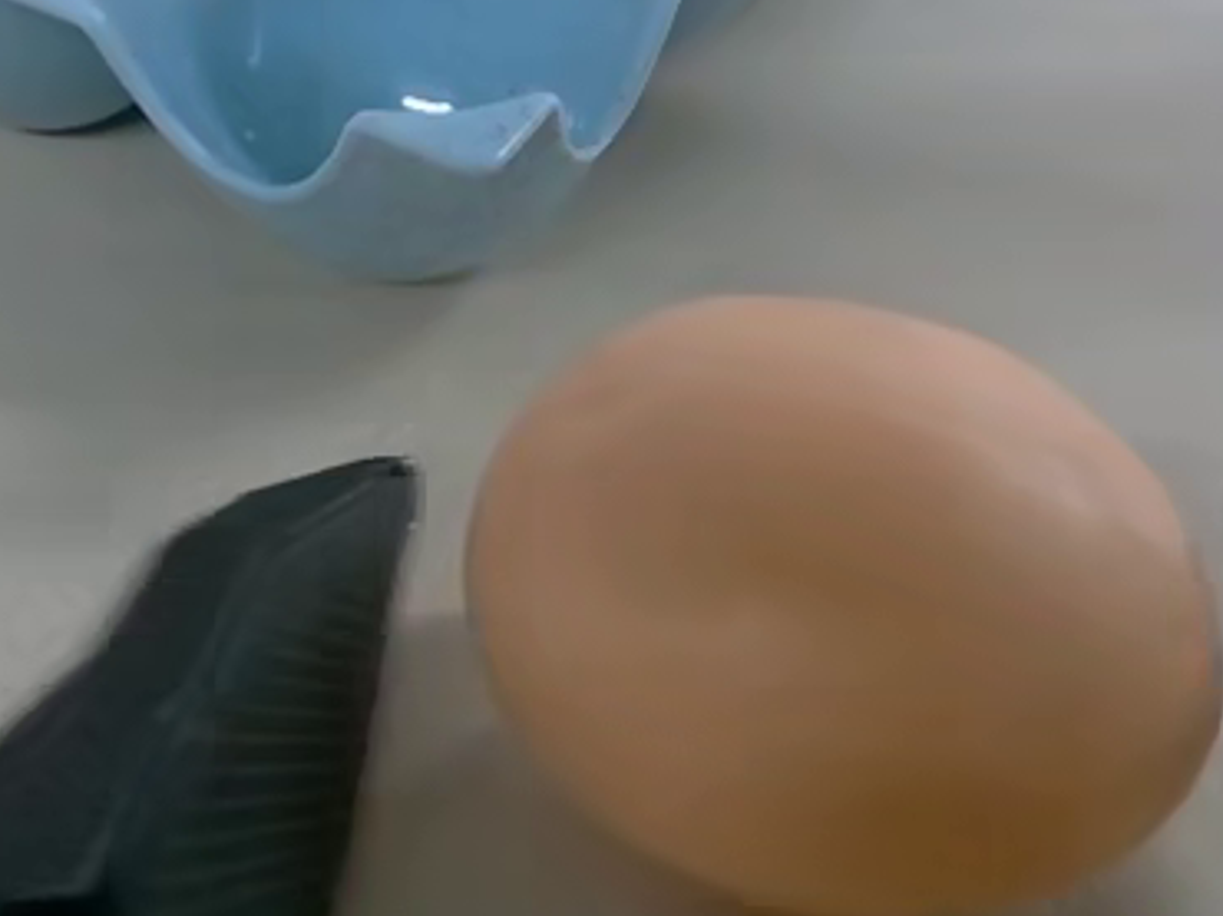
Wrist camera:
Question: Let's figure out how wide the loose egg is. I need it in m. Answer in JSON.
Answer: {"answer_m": 0.051}

